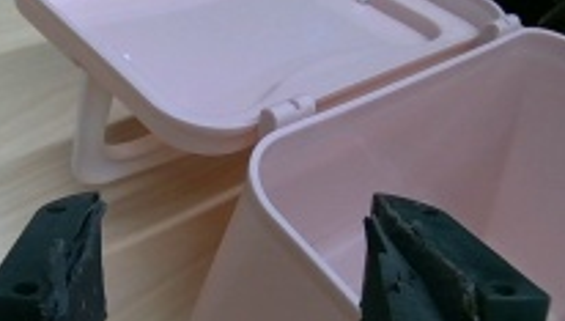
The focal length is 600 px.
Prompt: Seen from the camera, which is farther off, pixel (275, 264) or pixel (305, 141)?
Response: Pixel (305, 141) is more distant.

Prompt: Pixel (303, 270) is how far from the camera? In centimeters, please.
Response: I'd estimate 17.7 cm.

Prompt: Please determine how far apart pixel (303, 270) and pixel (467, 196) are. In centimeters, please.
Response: About 21.3 cm apart.

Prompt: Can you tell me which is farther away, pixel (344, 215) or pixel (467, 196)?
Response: Pixel (467, 196), I'd say.

